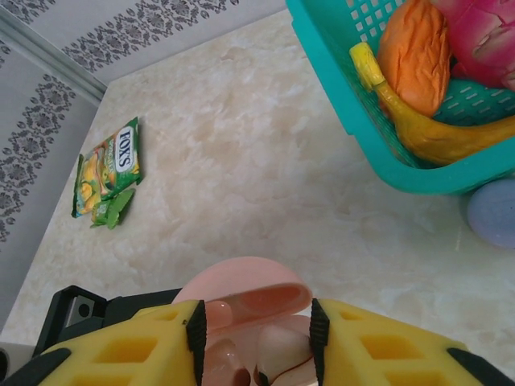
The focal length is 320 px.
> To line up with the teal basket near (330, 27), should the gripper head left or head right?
right
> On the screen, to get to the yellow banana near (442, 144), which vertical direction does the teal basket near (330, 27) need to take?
down
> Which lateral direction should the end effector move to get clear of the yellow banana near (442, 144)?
left
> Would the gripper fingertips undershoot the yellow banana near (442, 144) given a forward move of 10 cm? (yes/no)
Yes.
